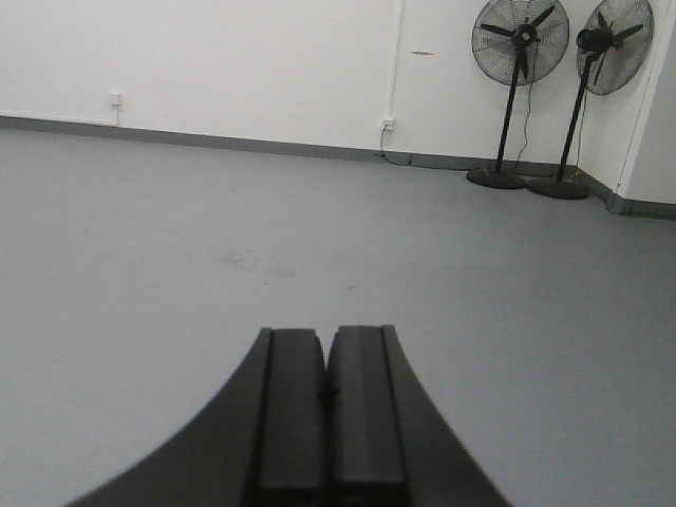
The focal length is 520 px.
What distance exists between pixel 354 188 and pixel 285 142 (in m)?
0.91

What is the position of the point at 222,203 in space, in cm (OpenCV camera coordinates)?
(-56.9, -15.9, 288.1)

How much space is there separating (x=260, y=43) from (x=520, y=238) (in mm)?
2236

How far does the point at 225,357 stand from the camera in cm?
160.9

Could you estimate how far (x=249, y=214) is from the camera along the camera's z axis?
2738 mm

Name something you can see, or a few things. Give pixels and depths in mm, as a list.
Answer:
- grey floor [148, 264]: 2146 mm
- small socket [387, 124]: 3806 mm
- white wall [233, 64]: 3769 mm
- grey baseboard [211, 138]: 3974 mm

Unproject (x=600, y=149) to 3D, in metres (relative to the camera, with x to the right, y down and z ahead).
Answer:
(1.836, -0.553, 3.505)

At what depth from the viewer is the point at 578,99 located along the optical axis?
332.9 centimetres

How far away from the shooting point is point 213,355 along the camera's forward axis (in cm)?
161.7

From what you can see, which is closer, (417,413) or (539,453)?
(417,413)

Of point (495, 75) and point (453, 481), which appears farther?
point (495, 75)

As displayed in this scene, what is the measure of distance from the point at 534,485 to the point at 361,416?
1365mm

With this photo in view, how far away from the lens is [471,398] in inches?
59.76

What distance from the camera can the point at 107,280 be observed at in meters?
2.01

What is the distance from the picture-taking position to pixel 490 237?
268.1cm

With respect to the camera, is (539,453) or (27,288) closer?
(539,453)

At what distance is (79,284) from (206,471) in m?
2.08

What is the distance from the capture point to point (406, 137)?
3852 mm
